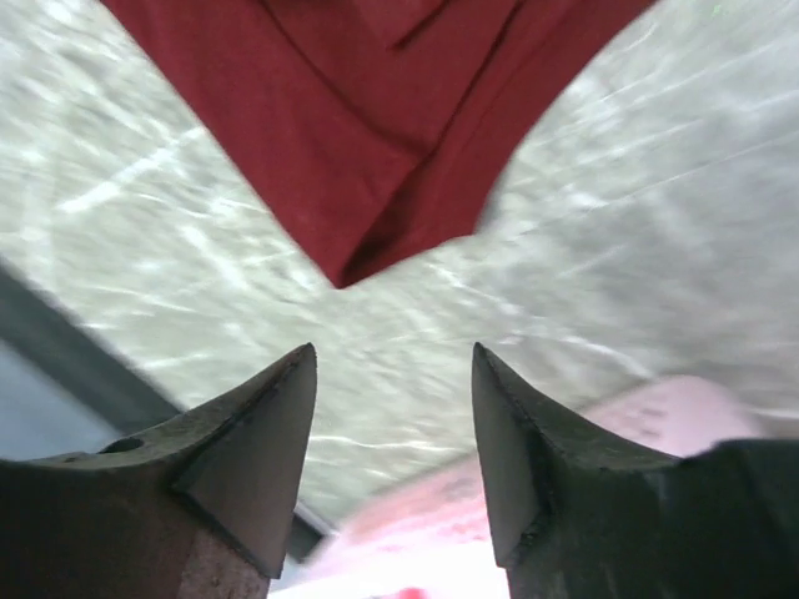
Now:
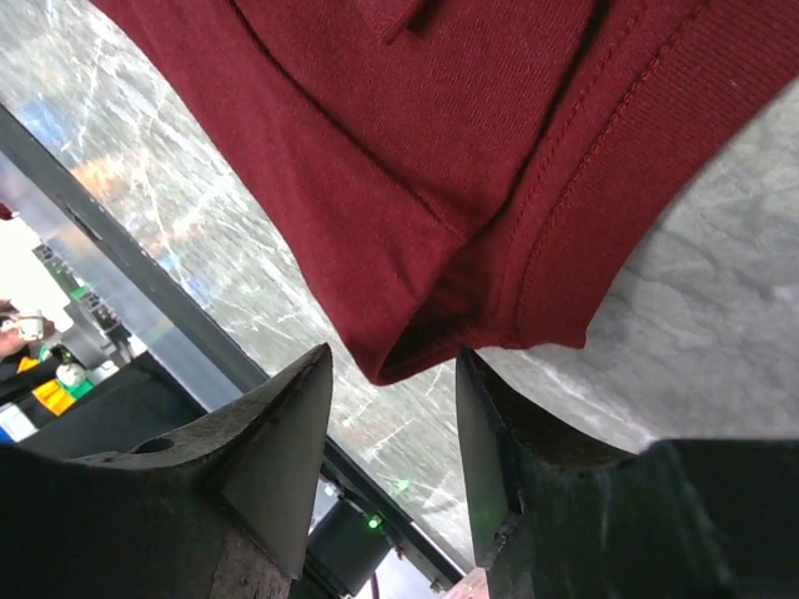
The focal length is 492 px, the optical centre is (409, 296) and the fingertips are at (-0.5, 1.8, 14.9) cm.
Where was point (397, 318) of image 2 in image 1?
[364, 222]
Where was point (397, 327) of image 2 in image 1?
[362, 230]
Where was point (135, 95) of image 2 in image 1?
[76, 74]
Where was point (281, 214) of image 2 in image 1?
[258, 163]
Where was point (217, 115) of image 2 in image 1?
[211, 89]
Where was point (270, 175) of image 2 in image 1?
[256, 133]
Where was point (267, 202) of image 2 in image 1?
[243, 156]
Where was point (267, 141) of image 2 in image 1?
[263, 108]
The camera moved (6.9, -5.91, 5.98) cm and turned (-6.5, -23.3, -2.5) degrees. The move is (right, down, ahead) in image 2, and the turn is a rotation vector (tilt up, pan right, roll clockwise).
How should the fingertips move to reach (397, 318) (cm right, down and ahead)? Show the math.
Match in image 1: (364, 222)
Lens distortion: small
With the camera's turn undone = (364, 222) rotated by (6.5, 23.3, 2.5) degrees = (576, 160)
Disparity in x = 576 − 397 = 179 px
Pixels from centre = 576 − 409 = 167 px
Depth = (focal length × move right − pixels from centre × move ahead) / disparity = (492 × 6.9 − 167 × 5.98) / 179 = (3394.8 − 998.66) / 179 = 2396.14 / 179 = 13.4 cm
Right of the camera = (x − centre x) × depth / focal length = (397 − 409) × 13.4 / 492 = -0.3 cm
Down from the camera = (y − centre y) × depth / focal length = (318 − 296) × 13.4 / 492 = 0.6 cm
From the fingertips = (right, down, depth) − fingertips = (-0.3, 0.6, 13.4) − (-0.5, 1.8, 14.9) = (0.2, -1.2, -1.5) cm
Between the fingers? no
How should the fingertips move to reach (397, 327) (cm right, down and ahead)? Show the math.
Match in image 1: (362, 230)
Lens distortion: small
With the camera's turn undone = (362, 230) rotated by (6.5, 23.3, 2.5) degrees = (573, 169)
Disparity in x = 573 − 397 = 176 px
Pixels from centre = 573 − 409 = 164 px
Depth = (focal length × move right − pixels from centre × move ahead) / disparity = (492 × 6.9 − 164 × 5.98) / 176 = (3394.8 − 980.72) / 176 = 2414.08 / 176 = 13.7 cm
Right of the camera = (x − centre x) × depth / focal length = (397 − 409) × 13.7 / 492 = -0.3 cm
Down from the camera = (y − centre y) × depth / focal length = (327 − 296) × 13.7 / 492 = 0.9 cm
From the fingertips = (right, down, depth) − fingertips = (-0.3, 0.9, 13.7) − (-0.5, 1.8, 14.9) = (0.2, -0.9, -1.2) cm
Between the fingers? maybe
